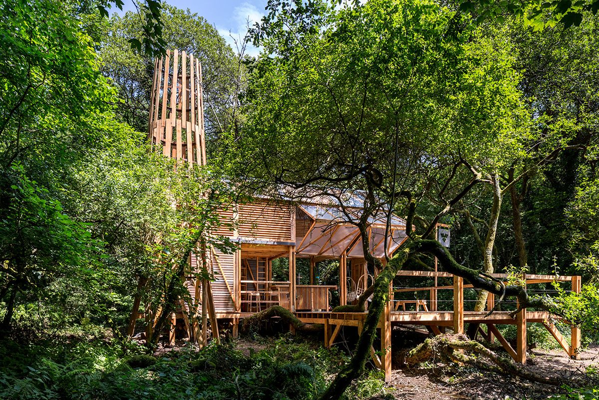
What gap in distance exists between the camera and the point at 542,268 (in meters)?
20.2

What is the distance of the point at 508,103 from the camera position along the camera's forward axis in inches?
380

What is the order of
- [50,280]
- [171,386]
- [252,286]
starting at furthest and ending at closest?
[252,286], [50,280], [171,386]

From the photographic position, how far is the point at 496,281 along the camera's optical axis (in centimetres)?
666

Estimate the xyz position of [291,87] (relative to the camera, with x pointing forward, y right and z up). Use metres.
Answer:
(7.16, -0.13, 1.75)

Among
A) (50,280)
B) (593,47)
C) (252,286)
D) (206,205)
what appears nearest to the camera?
(50,280)

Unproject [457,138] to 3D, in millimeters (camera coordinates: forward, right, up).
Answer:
(7293, 2512, 976)

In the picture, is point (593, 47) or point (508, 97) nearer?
point (508, 97)

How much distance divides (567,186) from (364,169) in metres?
14.4

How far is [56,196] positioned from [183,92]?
7720 mm

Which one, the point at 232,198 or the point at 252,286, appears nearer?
the point at 232,198

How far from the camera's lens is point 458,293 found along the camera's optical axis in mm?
10148

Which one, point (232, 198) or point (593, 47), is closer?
point (232, 198)

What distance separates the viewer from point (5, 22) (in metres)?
6.41

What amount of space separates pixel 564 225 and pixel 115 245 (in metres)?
16.2

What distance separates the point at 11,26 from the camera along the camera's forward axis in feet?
21.0

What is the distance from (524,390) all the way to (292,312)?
306 inches

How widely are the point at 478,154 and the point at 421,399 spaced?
4.49 meters

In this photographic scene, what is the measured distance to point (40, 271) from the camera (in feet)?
22.6

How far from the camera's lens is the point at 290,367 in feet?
21.2

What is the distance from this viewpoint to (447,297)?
21.0 metres

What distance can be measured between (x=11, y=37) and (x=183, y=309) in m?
5.71

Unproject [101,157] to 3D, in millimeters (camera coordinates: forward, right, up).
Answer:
(8789, -3803, 823)
